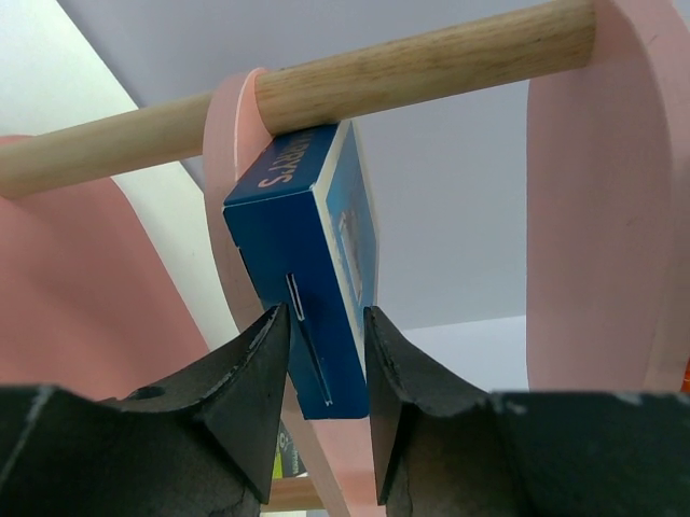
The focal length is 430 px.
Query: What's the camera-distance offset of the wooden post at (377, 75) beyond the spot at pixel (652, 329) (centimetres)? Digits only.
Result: 2.6
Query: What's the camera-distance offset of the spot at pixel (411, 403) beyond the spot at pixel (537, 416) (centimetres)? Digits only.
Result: 3.3
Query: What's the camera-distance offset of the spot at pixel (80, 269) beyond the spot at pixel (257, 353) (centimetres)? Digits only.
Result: 19.1
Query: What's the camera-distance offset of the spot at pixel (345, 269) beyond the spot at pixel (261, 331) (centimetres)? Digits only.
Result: 6.8
